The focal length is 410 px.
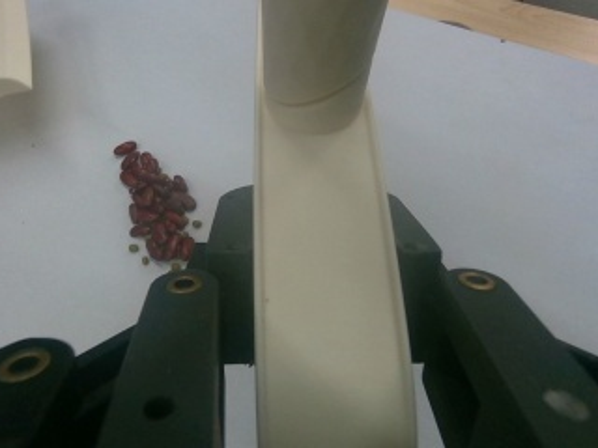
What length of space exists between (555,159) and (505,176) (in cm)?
3.5

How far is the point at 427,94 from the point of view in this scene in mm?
296

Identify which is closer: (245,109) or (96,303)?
(96,303)

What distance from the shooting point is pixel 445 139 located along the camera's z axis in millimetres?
270

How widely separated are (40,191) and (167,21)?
207 millimetres

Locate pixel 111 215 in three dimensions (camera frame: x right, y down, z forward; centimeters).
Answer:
(-11.6, -0.5, 24.5)

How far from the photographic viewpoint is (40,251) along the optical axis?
0.23m

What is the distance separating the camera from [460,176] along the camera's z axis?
0.827 feet

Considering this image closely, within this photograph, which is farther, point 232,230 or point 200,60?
point 200,60

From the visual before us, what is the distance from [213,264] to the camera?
3.18 inches

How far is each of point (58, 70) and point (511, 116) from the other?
1.171 feet

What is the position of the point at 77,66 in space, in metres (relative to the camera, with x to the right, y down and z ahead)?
(-0.190, -0.136, 0.337)

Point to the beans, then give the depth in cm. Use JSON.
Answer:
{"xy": [156, 211], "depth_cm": 24.0}

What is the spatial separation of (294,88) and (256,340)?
0.164 feet

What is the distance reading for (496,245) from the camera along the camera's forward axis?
22.4 cm

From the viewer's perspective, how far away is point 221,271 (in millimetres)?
81

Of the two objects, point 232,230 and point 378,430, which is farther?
point 232,230

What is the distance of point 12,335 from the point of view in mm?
204
